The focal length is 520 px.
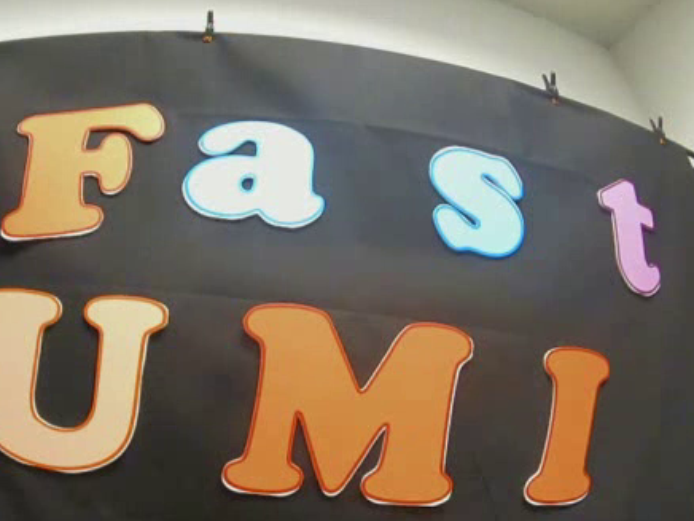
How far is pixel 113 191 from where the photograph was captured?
0.738 metres

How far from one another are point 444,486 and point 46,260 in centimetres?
71.6

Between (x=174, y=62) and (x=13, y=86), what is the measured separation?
0.319 metres

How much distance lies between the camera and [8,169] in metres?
0.724

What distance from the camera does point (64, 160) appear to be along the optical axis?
2.451ft

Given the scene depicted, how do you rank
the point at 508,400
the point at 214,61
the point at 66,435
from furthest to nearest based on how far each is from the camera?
the point at 214,61
the point at 508,400
the point at 66,435

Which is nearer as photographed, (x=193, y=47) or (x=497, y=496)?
(x=497, y=496)

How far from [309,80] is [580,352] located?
0.688m

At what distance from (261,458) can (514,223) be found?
584mm

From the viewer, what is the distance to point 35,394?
598mm

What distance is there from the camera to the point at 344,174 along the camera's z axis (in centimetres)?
81.0

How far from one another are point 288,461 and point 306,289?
0.892 feet

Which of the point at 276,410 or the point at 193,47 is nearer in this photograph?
the point at 276,410

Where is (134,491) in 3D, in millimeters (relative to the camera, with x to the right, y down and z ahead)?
(-277, 359, 583)

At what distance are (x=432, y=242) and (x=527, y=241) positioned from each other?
0.593 feet

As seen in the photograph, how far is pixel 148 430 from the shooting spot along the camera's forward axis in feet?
2.011

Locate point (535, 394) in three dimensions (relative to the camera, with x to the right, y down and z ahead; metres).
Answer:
(0.311, 0.210, 0.745)

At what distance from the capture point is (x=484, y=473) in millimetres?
696

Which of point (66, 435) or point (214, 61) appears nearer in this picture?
point (66, 435)

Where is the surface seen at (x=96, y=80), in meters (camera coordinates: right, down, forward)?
(-0.424, -0.408, 0.827)

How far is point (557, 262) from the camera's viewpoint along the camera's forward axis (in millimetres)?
826

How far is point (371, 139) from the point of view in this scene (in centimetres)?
85.0

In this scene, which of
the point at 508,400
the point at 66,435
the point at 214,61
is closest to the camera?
the point at 66,435
